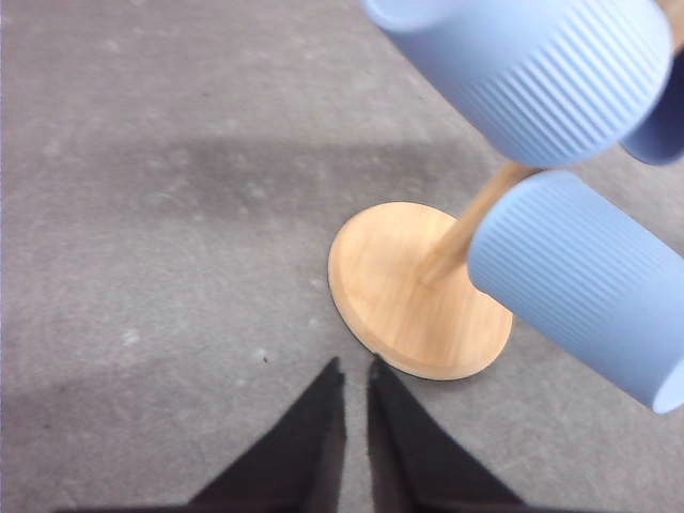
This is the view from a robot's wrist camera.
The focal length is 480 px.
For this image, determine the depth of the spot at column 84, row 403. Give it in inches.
10.5 inches.
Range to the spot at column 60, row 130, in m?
0.362 metres.
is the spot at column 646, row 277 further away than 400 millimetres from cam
Nope.
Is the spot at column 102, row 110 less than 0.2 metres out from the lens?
Nope.
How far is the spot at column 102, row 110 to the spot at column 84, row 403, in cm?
23.4 centimetres.
